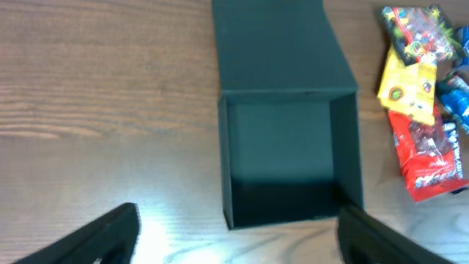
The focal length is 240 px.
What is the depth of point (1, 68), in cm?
35.1
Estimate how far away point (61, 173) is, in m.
0.36
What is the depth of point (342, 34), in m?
0.43
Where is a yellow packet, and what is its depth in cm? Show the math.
Position in the image: (406, 94)
Edge pixels: (381, 78), (433, 91)
Span in pixels = √((433 − 381)² + (91 − 78)²) = 54 px
Physical span ≈ 9.4 cm
Depth = focal length × physical span ÷ span in pixels = 240 × 9.4 ÷ 54 = 41.8 cm
